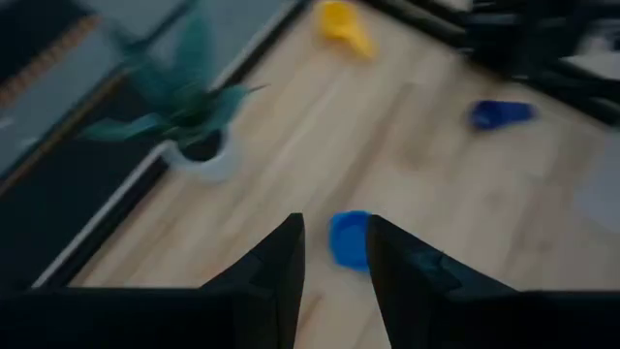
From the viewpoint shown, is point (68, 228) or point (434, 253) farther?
point (68, 228)

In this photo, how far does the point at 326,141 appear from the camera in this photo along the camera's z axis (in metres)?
0.533

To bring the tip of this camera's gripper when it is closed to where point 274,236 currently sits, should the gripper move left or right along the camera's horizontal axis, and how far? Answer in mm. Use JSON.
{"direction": "left", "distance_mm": 20}

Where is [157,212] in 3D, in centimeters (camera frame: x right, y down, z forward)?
(-24.1, 5.5, 48.7)

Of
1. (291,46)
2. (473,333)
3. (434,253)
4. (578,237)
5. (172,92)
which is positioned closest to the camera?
(473,333)

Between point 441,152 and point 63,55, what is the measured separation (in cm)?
192.2

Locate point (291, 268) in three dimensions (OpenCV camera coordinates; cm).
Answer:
(-0.5, 2.1, 7.2)

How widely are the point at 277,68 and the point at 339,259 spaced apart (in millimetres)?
360

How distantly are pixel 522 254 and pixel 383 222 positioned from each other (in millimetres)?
494

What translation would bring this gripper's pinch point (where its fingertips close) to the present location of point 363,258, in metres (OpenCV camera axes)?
(0.065, 0.098, 0.345)

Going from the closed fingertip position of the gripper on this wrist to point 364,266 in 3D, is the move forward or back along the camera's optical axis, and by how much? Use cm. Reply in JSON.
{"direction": "forward", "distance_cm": 34.6}

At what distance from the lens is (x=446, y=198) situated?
0.503 metres

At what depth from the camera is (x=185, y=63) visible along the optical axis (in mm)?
368

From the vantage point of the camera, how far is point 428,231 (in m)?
0.485

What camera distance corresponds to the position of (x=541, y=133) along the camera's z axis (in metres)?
0.544

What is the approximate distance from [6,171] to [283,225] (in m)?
1.865

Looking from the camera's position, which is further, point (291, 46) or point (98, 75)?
point (98, 75)

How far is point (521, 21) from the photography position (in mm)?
361

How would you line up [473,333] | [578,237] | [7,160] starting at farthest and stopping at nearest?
[7,160], [578,237], [473,333]

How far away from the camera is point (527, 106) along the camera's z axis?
544 millimetres

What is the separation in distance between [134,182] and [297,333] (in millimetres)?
336

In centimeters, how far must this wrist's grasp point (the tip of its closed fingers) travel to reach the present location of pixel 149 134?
29.8

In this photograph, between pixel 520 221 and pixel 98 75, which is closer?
pixel 520 221

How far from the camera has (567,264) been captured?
0.472 m

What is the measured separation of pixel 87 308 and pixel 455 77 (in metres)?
0.651

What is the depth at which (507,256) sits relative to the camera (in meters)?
0.475

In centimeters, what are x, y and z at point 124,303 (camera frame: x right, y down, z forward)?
(-2.1, 1.4, 3.4)
